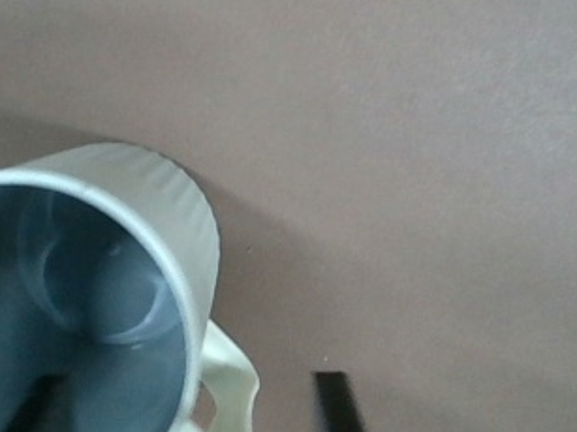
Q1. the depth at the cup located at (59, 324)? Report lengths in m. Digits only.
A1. 0.246

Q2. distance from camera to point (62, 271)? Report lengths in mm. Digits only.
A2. 245

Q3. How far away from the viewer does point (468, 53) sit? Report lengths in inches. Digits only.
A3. 9.7

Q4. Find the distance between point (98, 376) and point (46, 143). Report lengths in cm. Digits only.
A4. 8.2

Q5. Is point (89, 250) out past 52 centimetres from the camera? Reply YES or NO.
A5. NO

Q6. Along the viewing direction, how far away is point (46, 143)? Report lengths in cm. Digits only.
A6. 25.1

